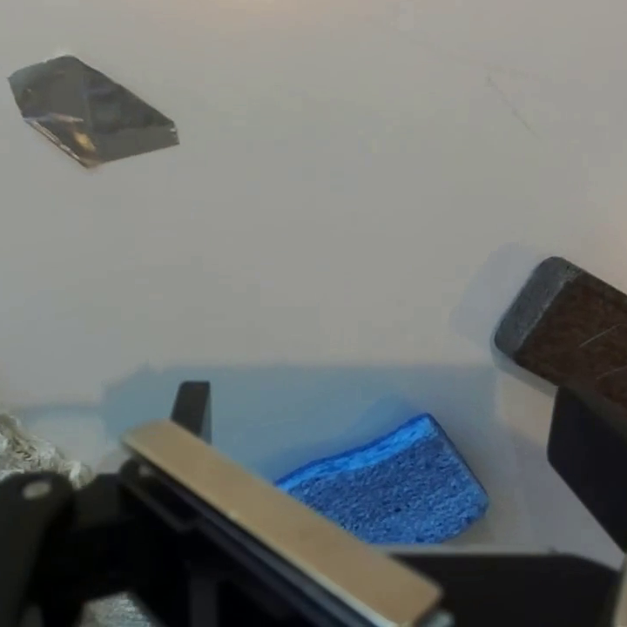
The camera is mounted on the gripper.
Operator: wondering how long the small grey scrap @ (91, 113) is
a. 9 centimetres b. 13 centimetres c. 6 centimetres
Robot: c. 6 centimetres
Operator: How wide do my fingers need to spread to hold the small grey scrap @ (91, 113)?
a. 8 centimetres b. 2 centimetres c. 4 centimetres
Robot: c. 4 centimetres
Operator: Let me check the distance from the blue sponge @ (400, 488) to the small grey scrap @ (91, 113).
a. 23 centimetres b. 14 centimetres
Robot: a. 23 centimetres
